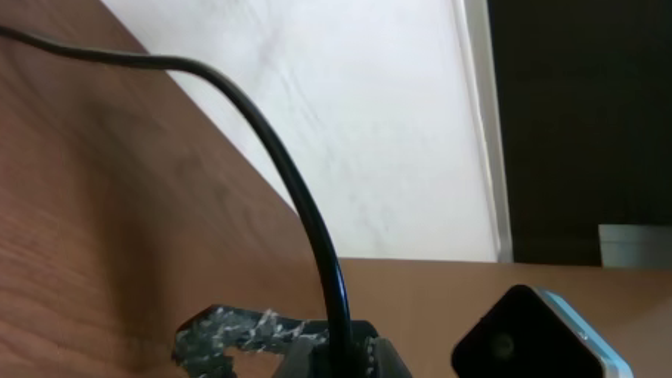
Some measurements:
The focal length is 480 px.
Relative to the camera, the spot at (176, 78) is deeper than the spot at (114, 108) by 0.089 m.
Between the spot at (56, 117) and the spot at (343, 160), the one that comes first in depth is the spot at (56, 117).
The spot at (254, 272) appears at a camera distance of 0.779 m.
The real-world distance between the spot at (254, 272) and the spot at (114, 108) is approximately 0.358 m.
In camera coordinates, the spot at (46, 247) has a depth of 0.442 m.
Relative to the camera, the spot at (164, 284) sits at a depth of 0.584 m.
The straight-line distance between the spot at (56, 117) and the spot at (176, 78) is 0.180 m.
